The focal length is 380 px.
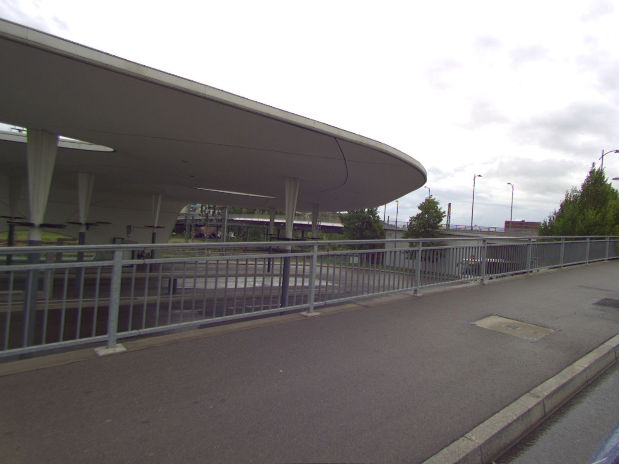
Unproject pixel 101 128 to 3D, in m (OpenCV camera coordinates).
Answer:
(-5.84, -2.82, 11.04)

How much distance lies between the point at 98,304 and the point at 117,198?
928 inches

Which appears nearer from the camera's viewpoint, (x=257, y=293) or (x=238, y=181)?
(x=238, y=181)

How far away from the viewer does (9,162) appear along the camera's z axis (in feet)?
65.3

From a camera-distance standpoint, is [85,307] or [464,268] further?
[85,307]

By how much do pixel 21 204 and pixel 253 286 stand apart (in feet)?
78.9

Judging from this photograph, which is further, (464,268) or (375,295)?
(375,295)

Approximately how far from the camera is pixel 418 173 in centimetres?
1766

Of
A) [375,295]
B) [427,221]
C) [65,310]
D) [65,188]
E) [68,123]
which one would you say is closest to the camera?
[68,123]

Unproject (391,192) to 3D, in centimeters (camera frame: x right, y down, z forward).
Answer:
(495, -232, 2303)

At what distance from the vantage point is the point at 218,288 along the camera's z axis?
27742 mm

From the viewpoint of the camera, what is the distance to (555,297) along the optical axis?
6.95m

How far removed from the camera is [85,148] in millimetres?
18171

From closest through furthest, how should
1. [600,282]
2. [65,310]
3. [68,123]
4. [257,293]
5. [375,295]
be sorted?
[600,282], [68,123], [65,310], [257,293], [375,295]

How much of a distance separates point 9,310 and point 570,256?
23.0 metres

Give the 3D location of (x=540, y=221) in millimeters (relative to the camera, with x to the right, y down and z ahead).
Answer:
(11247, -473, 18242)

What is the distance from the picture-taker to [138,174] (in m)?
21.3

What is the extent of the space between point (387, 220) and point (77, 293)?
50.4 meters

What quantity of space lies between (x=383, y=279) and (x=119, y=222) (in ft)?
136

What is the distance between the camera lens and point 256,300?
80.7 feet

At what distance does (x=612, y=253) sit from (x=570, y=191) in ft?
12.3

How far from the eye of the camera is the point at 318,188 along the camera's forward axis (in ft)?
70.8

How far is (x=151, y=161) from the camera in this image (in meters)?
18.0
